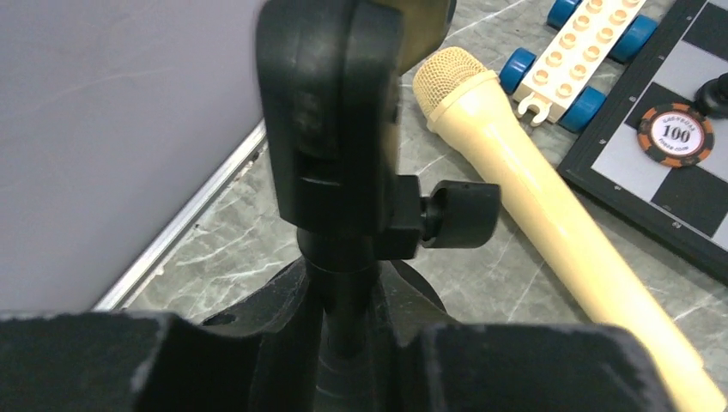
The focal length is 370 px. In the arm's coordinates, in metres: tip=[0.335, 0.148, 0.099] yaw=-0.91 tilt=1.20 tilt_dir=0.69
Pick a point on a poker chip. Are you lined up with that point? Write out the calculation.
Poker chip: pixel (676, 135)
Spot straight below the gripper: (347, 251)
Error right in the image ≈ 0.185 m
Error up in the image ≈ 0.079 m
Image right, in the arm's axes = (cos(yaw), sin(yaw)) = (cos(-0.91), sin(-0.91)) = (0.614, -0.790)
Image up, in the arm's axes = (-sin(yaw), cos(yaw)) = (0.790, 0.614)
Move = error right × image right + error up × image up = 0.185 × (0.614, -0.790) + 0.079 × (0.790, 0.614) = (0.176, -0.098) m
Target = tip + move = (0.335, 0.148) + (0.176, -0.098) = (0.511, 0.050) m
Length of the move = √(0.176² + (-0.098)²) = 0.201 m
Lined up (within 0.02 m)? 0.201 ≥ 0.02, so no
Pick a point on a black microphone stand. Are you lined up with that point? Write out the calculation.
Black microphone stand: pixel (330, 129)
Spot straight below the gripper: (347, 251)
Error right in the image ≈ 0.005 m (measured parallel to the ground, though from here the point appears left of the landing spot)
Error up in the image ≈ 0.006 m
Image right, in the arm's axes = (cos(yaw), sin(yaw)) = (cos(-0.91), sin(-0.91)) = (0.614, -0.790)
Image up, in the arm's axes = (-sin(yaw), cos(yaw)) = (0.790, 0.614)
Move = error right × image right + error up × image up = 0.005 × (0.614, -0.790) + 0.006 × (0.790, 0.614) = (0.008, 0.000) m
Target = tip + move = (0.335, 0.148) + (0.008, 0.000) = (0.343, 0.148) m
Length of the move = √(0.008² + 0.000²) = 0.008 m
Lined up (within 0.02 m)? 0.008 < 0.02, so yes
